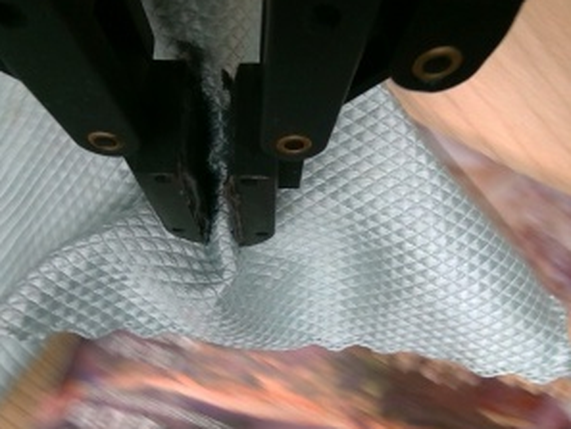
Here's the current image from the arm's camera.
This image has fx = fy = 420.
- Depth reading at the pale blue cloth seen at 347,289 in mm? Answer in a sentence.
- The estimated depth of the pale blue cloth seen at 347,289 from the camera is 104 millimeters.
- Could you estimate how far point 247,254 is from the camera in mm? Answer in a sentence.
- The distance between the lens and point 247,254 is 99 millimeters.
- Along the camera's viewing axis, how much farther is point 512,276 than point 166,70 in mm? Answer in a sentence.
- Seen from the camera, point 512,276 lies further off than point 166,70 by about 20 millimeters.
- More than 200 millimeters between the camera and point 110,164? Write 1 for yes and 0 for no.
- 0
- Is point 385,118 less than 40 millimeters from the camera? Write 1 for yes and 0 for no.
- 0
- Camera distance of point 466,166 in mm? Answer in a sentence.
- In camera coordinates, point 466,166 has a depth of 120 millimeters.
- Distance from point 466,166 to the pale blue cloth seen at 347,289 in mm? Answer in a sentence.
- distance from the pale blue cloth seen at 347,289 to point 466,166 is roughly 50 millimeters
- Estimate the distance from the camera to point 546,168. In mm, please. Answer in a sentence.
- Relative to the camera, point 546,168 sits at a depth of 120 millimeters.
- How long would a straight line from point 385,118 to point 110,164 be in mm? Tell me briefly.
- Straight-line distance, point 385,118 to point 110,164: 64 millimeters.
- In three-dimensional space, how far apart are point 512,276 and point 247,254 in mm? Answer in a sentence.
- Measured in 3D, the distance from point 512,276 to point 247,254 is 60 millimeters.
